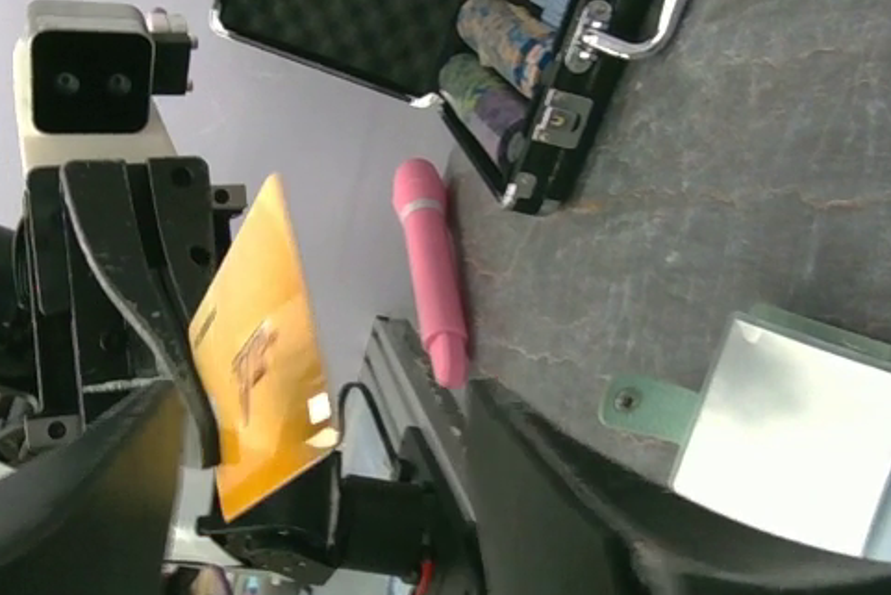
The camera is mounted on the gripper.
(1) Which way is the orange-tan credit card from the gripper, left or right?
Solution: Left.
(2) How far away along the pointing direction is the orange-tan credit card from the gripper fingertips? Give it in centimetres.
Solution: 3.0 cm.
